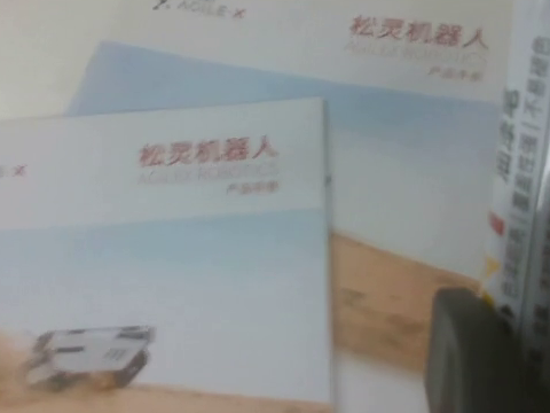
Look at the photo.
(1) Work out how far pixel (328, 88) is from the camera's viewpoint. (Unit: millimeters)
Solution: 345 mm
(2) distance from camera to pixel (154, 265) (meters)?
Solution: 0.307 m
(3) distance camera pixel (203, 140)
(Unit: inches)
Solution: 13.3 in
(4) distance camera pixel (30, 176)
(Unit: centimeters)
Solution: 34.0 cm
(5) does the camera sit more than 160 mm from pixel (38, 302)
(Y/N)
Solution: Y
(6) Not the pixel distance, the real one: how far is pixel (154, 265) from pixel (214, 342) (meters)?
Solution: 0.046 m
